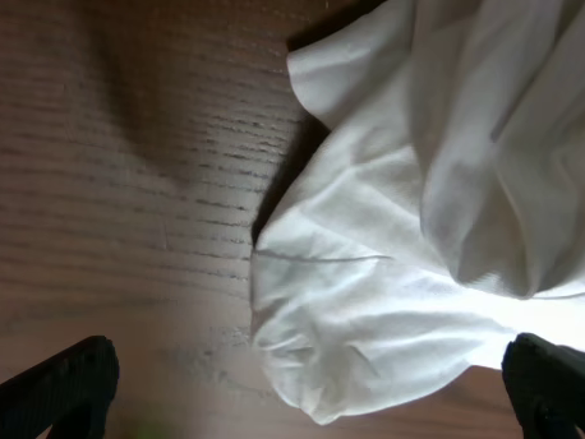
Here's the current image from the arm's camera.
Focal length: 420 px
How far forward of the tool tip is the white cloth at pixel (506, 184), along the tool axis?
1.6 cm
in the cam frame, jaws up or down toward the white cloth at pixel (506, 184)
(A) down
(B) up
B
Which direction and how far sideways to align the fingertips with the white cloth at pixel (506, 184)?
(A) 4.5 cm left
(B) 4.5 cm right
B
